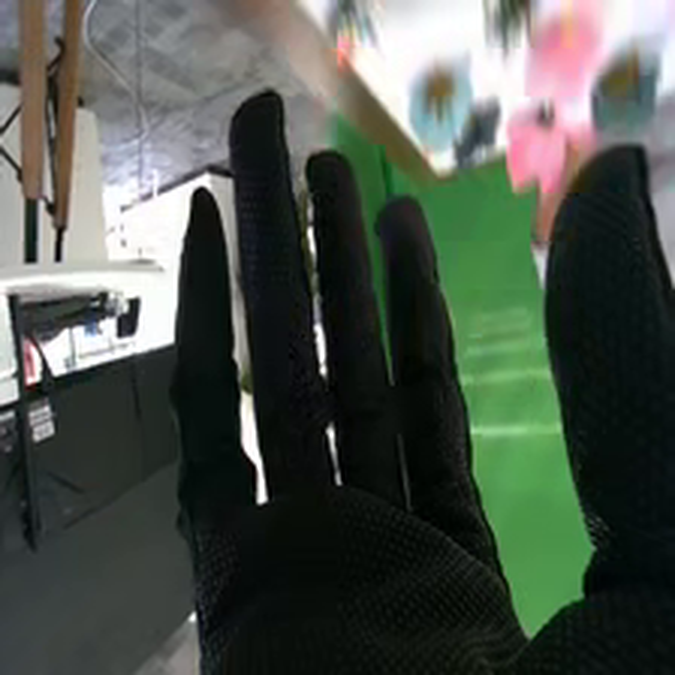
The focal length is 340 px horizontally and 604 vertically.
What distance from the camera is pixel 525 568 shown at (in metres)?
1.34

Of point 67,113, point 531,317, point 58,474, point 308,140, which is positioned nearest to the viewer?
point 58,474

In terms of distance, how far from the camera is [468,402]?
53.30 inches

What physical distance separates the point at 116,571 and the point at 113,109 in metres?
1.53

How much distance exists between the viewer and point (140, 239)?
2.44 metres

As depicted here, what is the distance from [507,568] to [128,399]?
4.493ft

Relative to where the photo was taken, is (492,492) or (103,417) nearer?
(103,417)

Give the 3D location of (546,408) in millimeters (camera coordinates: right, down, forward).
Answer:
(771, 154, 1265)

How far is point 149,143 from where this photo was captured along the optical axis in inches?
75.45

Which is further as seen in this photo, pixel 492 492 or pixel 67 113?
pixel 492 492

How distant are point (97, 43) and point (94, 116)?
1.193ft

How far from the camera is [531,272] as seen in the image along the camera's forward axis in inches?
48.10

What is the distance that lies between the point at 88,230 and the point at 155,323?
0.90 metres

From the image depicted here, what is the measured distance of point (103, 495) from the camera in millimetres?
635

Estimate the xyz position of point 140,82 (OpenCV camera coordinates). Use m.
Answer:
(-0.933, -0.660, 1.570)

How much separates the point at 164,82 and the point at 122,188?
0.88 meters

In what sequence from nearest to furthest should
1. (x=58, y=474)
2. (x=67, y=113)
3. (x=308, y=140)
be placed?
(x=58, y=474)
(x=67, y=113)
(x=308, y=140)

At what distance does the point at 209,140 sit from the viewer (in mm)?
2001

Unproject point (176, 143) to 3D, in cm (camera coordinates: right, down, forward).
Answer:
(-95.4, -62.6, 196.2)

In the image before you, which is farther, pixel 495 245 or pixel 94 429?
pixel 495 245

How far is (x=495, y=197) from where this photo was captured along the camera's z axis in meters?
1.23

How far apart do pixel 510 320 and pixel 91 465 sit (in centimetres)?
128.2

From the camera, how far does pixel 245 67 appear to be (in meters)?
1.63
